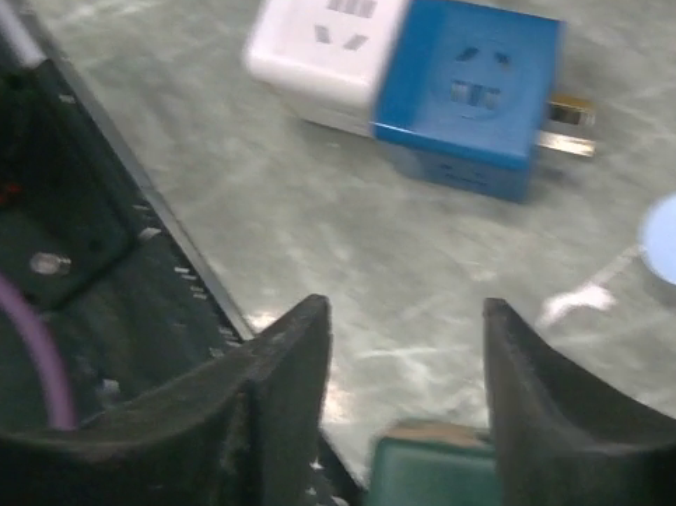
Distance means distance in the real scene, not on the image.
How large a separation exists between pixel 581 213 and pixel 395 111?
97 mm

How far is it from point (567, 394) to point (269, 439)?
0.153ft

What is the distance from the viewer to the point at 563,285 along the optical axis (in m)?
0.250

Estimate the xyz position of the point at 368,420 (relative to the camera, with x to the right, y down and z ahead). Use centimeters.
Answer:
(1.4, 7.2, 26.6)

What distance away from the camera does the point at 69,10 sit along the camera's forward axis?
338 mm

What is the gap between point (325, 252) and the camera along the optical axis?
281 mm

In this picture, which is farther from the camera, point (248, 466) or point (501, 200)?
point (501, 200)

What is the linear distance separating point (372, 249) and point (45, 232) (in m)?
0.156

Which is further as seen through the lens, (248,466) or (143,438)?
(248,466)

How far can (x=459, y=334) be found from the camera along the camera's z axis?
260 mm

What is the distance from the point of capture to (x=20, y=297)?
0.303m

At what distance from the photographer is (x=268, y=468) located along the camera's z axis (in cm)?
9.9

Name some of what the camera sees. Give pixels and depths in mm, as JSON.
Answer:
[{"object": "dark green adapter", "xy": [433, 503], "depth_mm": 199}]

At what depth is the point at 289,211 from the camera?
0.289 metres

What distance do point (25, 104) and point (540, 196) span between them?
250mm

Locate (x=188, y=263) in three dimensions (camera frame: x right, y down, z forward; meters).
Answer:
(-0.069, 0.005, 0.298)

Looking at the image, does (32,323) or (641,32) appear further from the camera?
(32,323)

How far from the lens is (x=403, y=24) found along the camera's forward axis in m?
0.224
